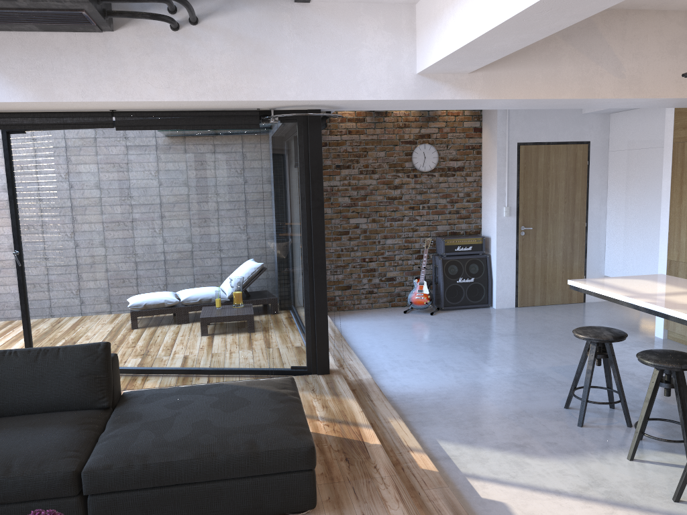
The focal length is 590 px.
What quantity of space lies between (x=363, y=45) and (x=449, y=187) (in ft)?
13.8

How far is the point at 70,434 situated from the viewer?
281 cm

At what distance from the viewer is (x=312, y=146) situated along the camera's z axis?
445 cm

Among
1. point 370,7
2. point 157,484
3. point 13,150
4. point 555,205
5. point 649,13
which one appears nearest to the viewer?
point 157,484

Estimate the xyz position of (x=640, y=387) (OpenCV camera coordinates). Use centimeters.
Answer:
(239, 98, 479)

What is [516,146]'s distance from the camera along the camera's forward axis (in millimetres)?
7513

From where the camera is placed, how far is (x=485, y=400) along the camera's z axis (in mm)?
4613

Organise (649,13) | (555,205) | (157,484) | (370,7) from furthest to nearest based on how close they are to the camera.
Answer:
(555,205)
(649,13)
(370,7)
(157,484)

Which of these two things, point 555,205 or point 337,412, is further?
point 555,205

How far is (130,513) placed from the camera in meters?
2.58

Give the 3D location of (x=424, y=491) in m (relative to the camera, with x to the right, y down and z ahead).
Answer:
(0.42, 1.18, 3.11)

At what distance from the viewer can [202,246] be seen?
4.71 m

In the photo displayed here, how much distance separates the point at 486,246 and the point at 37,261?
5.39m

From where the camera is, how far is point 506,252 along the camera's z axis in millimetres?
7686

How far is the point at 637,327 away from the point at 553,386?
237cm

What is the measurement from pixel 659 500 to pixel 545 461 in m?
0.65

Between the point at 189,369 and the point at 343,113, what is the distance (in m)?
4.05

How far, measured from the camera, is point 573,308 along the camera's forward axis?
764cm

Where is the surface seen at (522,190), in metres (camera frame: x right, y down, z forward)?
(2.29, -0.97, 7.60)

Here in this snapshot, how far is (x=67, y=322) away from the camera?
4.95 metres

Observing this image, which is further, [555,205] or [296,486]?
[555,205]

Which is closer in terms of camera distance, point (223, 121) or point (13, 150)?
point (223, 121)

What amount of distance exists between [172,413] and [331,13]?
265cm
